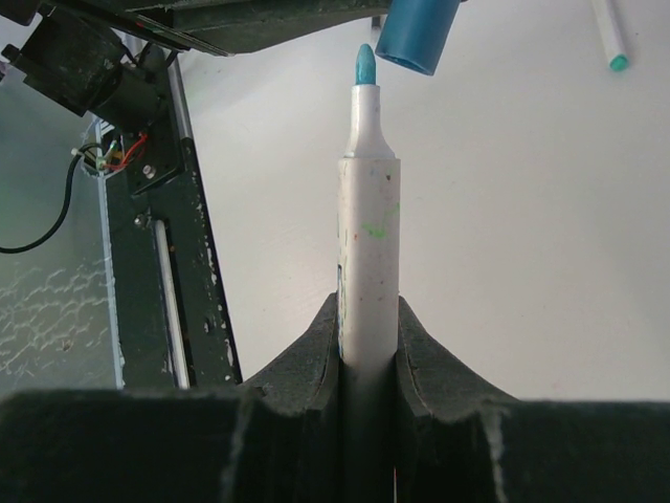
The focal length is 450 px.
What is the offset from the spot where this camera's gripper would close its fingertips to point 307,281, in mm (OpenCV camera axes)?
(-34, 9, 246)

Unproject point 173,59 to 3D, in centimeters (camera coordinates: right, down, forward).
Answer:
(-19.0, -22.8, 55.1)

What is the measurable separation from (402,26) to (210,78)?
49.7 cm

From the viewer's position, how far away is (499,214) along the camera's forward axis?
33.9 centimetres

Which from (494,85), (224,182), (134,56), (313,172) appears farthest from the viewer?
(134,56)

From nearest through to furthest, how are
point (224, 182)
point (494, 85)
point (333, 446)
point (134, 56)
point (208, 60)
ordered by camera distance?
1. point (333, 446)
2. point (494, 85)
3. point (224, 182)
4. point (208, 60)
5. point (134, 56)

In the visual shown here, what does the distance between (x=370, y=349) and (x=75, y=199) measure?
1.870 feet

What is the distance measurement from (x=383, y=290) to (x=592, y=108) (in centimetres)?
33.2

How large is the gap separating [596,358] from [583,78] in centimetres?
21.9

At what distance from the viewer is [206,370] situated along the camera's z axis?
41.1 centimetres

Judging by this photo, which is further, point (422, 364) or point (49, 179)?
point (49, 179)

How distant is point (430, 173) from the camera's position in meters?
0.375

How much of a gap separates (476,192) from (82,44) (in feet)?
1.232

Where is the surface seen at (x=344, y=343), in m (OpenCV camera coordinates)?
(0.002, 0.018, 0.091)

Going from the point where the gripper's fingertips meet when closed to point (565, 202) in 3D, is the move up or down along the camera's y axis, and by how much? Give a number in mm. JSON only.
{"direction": "up", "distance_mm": 53}

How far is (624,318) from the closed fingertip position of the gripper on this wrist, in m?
0.227

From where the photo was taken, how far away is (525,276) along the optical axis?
31.8 cm

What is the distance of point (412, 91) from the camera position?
407mm

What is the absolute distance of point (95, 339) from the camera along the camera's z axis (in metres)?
0.475

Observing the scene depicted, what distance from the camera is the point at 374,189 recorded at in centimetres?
8.4

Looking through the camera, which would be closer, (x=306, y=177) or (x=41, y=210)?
(x=306, y=177)

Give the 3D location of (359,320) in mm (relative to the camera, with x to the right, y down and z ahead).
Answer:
(5, 13, 87)

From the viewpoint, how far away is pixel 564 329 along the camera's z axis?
0.296 meters

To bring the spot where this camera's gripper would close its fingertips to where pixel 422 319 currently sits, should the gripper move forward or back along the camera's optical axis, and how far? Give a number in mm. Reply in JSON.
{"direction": "forward", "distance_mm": 192}

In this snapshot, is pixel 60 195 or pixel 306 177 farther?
pixel 60 195

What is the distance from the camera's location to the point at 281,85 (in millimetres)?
480
